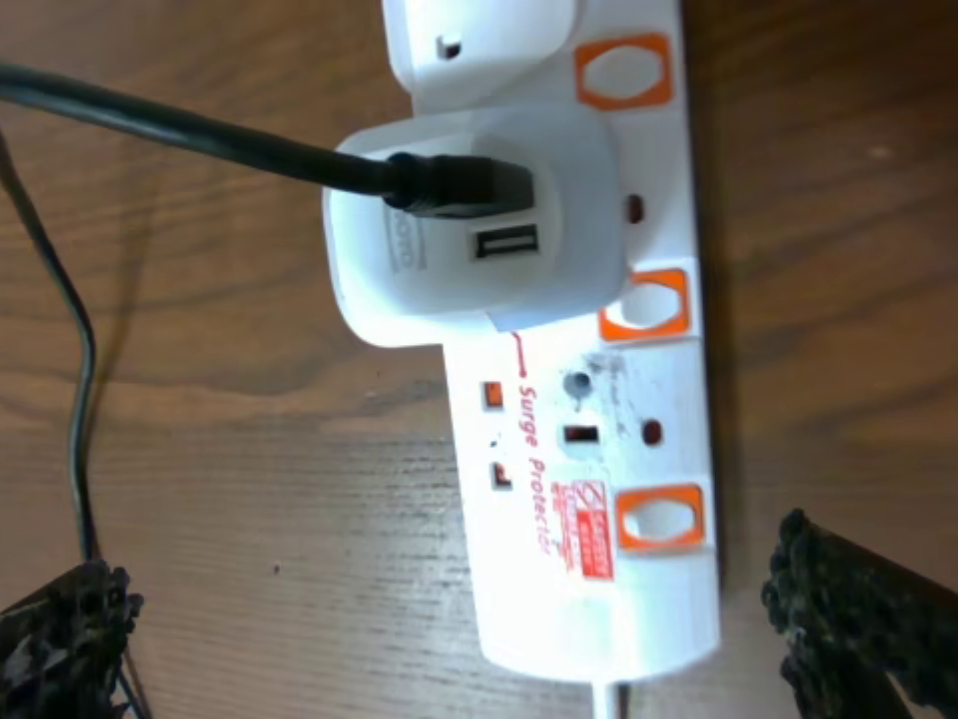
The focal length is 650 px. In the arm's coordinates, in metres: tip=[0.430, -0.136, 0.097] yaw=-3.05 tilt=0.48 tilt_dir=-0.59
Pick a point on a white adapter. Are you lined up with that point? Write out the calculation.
White adapter: at (442, 280)
Spot straight below the gripper: (538, 451)
Error right in the image: about -0.014 m
Error up in the image: about 0.044 m
Image right, in the arm's axes = (cos(yaw), sin(yaw)) = (cos(-3.05), sin(-3.05)) = (-0.996, -0.091)
Image up, in the arm's axes = (-sin(yaw), cos(yaw)) = (0.091, -0.996)
Move = error right * image right + error up * image up = -0.014 * (-0.996, -0.091) + 0.044 * (0.091, -0.996) = (0.018, -0.043) m
Target = tip + move = (0.430, -0.136) + (0.018, -0.043) = (0.448, -0.179) m
Length of the move = sqrt(0.018^2 + (-0.043)^2) = 0.047 m
Lined up (within 0.02 m)? 0.047 >= 0.02, so no
